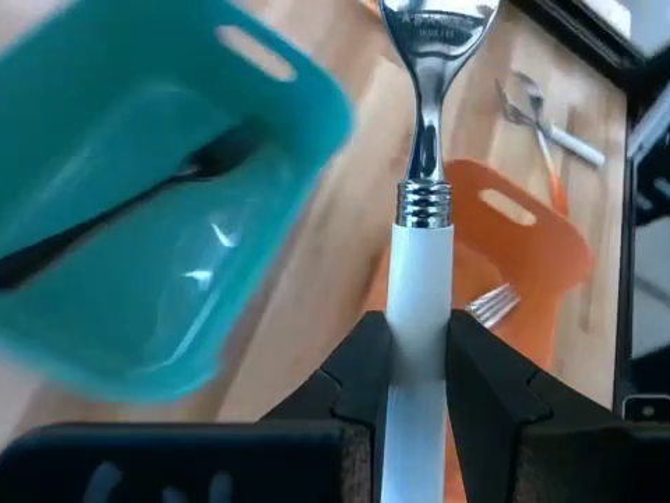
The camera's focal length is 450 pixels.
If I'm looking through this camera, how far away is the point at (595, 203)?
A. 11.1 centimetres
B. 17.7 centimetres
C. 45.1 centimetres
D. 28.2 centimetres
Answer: C. 45.1 centimetres
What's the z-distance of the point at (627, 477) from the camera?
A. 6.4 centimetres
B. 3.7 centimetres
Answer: B. 3.7 centimetres
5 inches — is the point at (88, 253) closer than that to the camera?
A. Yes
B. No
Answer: B. No
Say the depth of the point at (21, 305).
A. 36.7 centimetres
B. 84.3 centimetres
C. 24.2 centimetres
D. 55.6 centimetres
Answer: C. 24.2 centimetres
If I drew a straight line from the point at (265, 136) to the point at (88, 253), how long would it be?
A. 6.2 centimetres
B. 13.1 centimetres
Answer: B. 13.1 centimetres
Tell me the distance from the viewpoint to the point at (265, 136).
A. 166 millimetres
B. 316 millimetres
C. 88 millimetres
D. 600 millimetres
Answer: B. 316 millimetres
